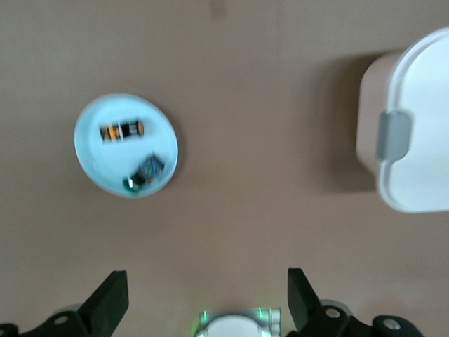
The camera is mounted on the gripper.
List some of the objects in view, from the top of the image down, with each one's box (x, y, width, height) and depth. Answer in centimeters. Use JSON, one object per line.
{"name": "white plastic container", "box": [356, 27, 93, 186], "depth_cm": 34.4}
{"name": "light blue plate", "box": [74, 93, 104, 104], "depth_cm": 51.3}

